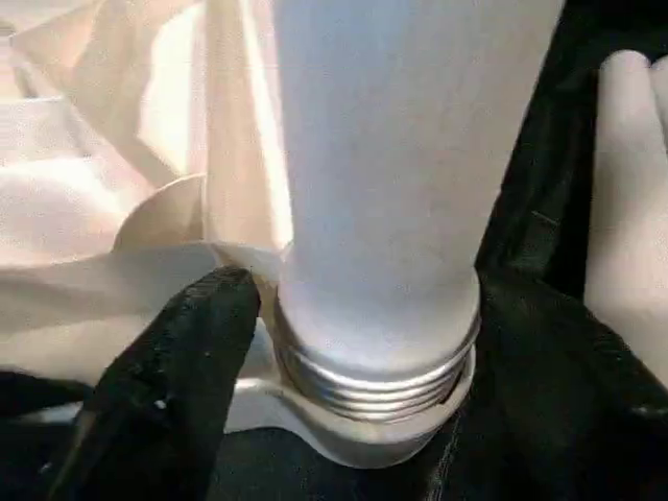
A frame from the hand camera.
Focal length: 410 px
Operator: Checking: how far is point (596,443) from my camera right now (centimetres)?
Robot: 6.4 centimetres
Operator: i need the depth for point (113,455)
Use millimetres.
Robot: 60 millimetres
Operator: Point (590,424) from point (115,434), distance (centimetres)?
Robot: 7.2 centimetres
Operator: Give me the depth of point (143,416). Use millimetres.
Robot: 64 millimetres
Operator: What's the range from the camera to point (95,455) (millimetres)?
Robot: 58 millimetres
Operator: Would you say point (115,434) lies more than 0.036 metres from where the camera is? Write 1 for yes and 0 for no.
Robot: 1
